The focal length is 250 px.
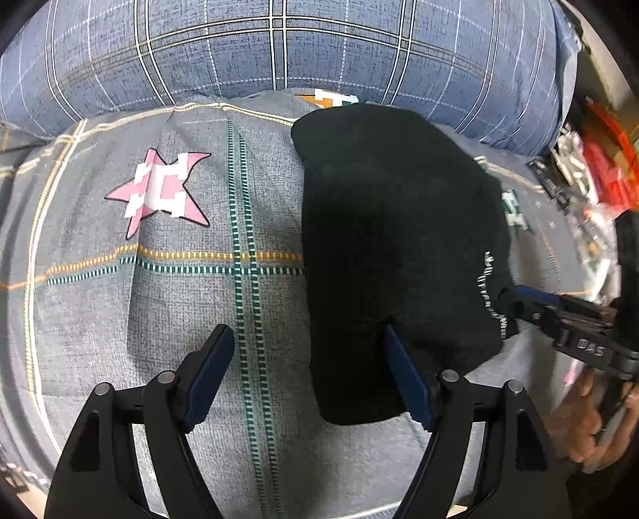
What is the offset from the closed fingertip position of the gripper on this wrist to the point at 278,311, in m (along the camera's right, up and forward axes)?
(-0.017, 0.006, 0.011)

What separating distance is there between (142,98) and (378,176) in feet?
1.016

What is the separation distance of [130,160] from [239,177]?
11.5 centimetres

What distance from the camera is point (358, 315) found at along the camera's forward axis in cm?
11.3

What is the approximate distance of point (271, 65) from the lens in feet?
0.726

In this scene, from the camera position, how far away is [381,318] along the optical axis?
0.368 ft

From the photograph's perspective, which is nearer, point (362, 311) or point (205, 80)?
point (362, 311)

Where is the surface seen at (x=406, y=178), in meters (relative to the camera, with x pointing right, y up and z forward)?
(0.058, 0.049, 0.131)

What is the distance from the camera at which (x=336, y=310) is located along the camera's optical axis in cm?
11.6

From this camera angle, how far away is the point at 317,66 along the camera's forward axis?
229mm

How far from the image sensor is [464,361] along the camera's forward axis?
11.4 centimetres

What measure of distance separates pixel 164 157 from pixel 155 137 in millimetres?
42

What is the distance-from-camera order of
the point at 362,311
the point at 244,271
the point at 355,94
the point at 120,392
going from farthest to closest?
the point at 355,94 > the point at 244,271 > the point at 362,311 > the point at 120,392

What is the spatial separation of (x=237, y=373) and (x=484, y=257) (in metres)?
0.169

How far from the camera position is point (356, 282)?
11.6 centimetres

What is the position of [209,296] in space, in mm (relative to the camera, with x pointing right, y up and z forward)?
(-59, -21, 139)

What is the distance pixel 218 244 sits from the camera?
0.152 metres

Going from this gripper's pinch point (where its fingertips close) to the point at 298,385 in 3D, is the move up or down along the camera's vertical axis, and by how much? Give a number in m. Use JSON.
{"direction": "down", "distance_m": 0.036}

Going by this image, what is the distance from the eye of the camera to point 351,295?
0.115 meters

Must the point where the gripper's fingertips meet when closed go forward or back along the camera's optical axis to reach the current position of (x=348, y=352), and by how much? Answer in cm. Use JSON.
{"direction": "back", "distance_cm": 2.0}

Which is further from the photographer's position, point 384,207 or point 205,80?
point 205,80

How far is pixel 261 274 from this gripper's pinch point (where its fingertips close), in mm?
43

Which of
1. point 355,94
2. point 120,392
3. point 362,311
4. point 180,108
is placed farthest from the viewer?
point 355,94

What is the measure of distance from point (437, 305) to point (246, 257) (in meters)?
0.116

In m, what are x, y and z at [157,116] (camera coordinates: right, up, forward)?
(-0.170, 0.164, 0.203)

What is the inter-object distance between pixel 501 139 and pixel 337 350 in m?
0.511
